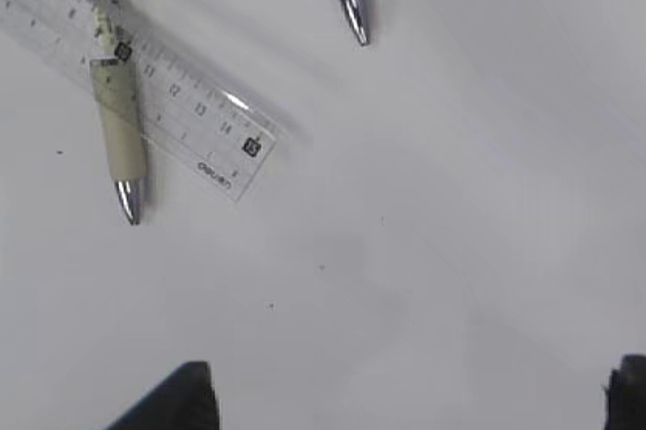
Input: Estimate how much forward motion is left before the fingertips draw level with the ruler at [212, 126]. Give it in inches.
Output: roughly 5.2 in
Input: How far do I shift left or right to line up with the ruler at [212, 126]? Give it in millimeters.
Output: left 59 mm
